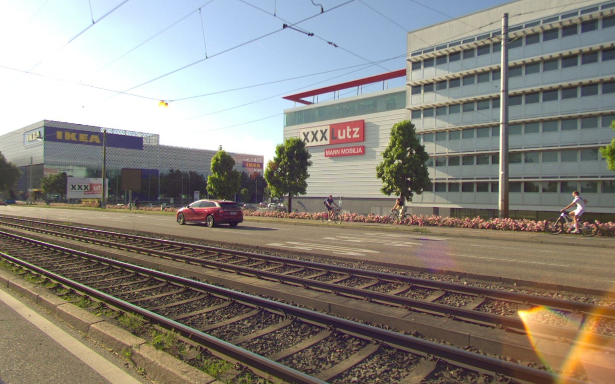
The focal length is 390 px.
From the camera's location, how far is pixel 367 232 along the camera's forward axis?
21.2 m

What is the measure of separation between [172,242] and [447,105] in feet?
153

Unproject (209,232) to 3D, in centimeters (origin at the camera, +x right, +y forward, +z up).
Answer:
(-499, 1957, -198)

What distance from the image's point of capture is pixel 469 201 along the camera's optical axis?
1989 inches

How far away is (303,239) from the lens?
1637 cm

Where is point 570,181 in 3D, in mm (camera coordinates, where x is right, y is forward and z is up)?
(28938, 43547, 1129)

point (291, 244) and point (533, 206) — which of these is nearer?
point (291, 244)

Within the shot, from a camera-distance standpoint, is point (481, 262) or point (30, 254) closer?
point (481, 262)

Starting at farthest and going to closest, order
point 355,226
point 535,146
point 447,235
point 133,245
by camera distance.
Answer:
point 535,146, point 355,226, point 447,235, point 133,245

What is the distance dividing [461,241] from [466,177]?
37.8m

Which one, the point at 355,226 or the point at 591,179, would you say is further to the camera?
the point at 591,179

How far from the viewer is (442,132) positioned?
52997 mm

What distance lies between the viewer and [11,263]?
31.4 feet

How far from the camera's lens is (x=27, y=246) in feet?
43.7

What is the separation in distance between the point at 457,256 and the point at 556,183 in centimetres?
4035

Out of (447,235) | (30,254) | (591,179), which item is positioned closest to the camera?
(30,254)

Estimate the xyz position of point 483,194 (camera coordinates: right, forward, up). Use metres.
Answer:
(22.18, 49.43, -0.30)

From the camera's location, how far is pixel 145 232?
19.0 meters

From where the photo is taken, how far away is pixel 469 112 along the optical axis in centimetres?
5070

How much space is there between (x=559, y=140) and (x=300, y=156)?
1211 inches

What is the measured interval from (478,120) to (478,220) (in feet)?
108

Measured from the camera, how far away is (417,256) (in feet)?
37.8

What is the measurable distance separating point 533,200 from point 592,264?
4018cm
